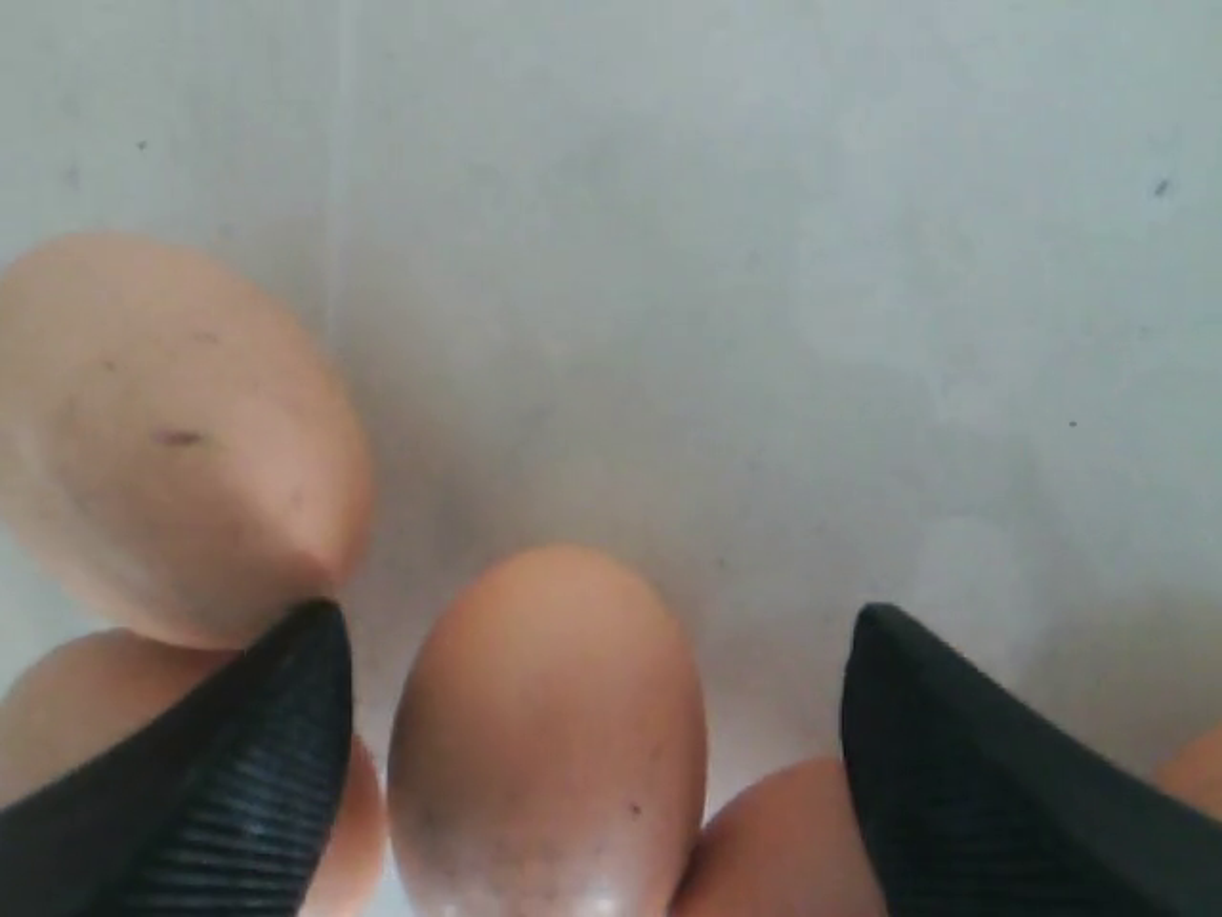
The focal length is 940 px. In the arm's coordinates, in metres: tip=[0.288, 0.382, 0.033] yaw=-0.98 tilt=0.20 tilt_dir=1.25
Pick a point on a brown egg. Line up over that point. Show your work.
Brown egg: at (548, 753)
Going straight down, the gripper lands at: (604, 668)
Error right in the image ≈ -0.004 m
Error up in the image ≈ -0.003 m
Image right, in the arm's axes = (cos(yaw), sin(yaw)) = (cos(-0.98), sin(-0.98)) = (0.557, -0.830)
Image up, in the arm's axes = (-sin(yaw), cos(yaw)) = (0.830, 0.557)
Move = error right · image right + error up · image up = -0.004 · (0.557, -0.830) + (-0.003) · (0.830, 0.557) = (-0.005, 0.002) m
Target = tip + move = (0.288, 0.382) + (-0.005, 0.002) = (0.283, 0.384) m
Length of the move = √((-0.005)² + 0.002²) = 0.005 m
Lined up already (within 0.02 m)? 0.005 < 0.02, so yes
